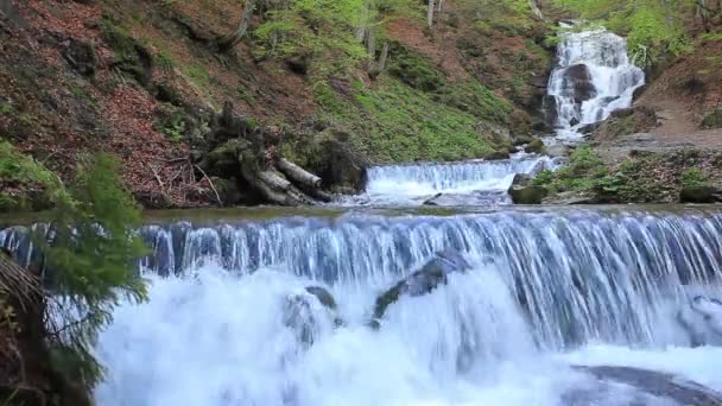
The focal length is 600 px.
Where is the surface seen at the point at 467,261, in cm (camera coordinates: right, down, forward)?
(130, 72, 741)

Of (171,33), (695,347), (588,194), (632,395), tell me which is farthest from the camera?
(171,33)

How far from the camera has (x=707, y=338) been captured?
23.9 feet

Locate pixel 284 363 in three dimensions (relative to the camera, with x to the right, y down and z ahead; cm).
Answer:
(-76, 160, 602)

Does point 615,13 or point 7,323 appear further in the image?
point 615,13

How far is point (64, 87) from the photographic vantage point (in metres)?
9.98

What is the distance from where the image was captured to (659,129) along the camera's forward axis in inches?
773

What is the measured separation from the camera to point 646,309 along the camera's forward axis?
760 cm

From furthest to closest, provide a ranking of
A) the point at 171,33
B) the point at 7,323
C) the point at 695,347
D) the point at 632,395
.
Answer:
the point at 171,33
the point at 695,347
the point at 632,395
the point at 7,323

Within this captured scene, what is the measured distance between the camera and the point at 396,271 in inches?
287

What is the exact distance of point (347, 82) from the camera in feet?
73.0

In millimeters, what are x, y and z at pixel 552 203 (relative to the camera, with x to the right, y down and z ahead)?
(3730, 12, 11750)

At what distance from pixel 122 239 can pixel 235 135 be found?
24.6ft

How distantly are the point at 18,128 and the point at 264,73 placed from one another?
10693 mm

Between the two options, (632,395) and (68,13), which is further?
(68,13)

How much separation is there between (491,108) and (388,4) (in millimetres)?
6545

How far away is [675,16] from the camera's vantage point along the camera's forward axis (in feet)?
77.2

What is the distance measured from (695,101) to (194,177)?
1898cm

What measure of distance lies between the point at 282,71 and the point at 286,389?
15.1 m

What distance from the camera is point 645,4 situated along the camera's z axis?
74.0ft

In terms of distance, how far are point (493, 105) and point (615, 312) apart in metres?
21.5

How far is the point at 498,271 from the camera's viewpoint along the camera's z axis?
24.4 feet
